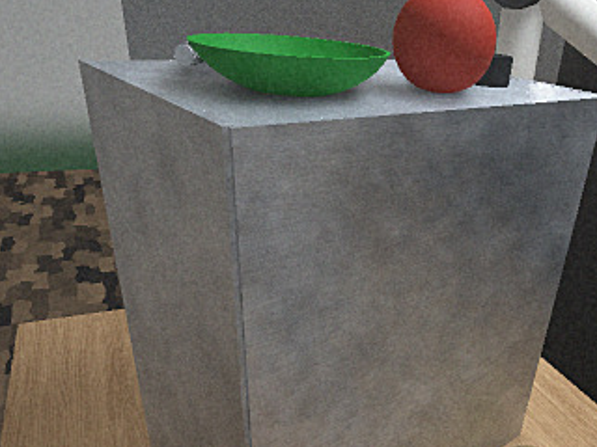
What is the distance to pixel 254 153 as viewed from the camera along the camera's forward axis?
0.321 meters

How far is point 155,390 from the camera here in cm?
56.3

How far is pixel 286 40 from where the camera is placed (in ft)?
1.597

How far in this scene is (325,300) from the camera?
15.14 inches

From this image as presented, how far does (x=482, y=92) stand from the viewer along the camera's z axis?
18.79 inches

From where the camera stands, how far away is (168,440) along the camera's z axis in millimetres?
571

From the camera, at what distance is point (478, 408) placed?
56.2 cm

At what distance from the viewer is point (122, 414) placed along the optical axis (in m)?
0.717
